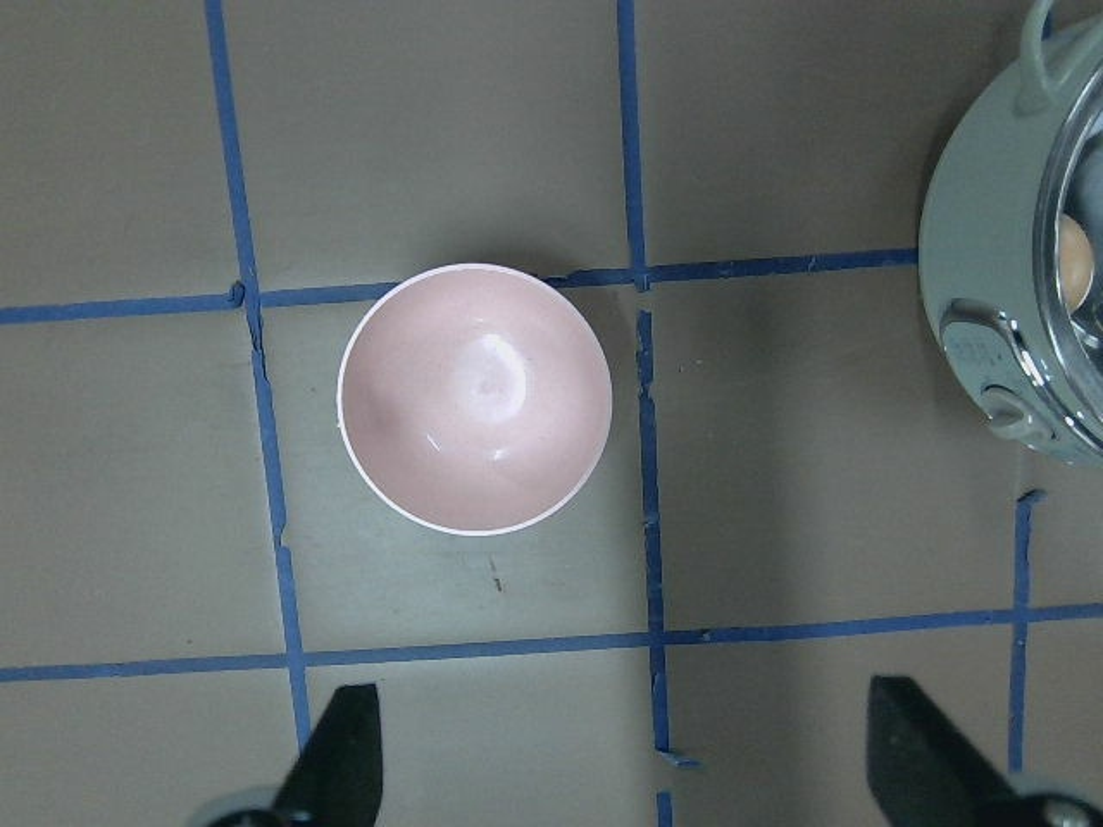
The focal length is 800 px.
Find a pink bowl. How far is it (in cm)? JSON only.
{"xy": [476, 388], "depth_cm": 49.1}
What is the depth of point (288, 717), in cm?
53.3
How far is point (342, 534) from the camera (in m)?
0.51
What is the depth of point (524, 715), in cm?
53.3
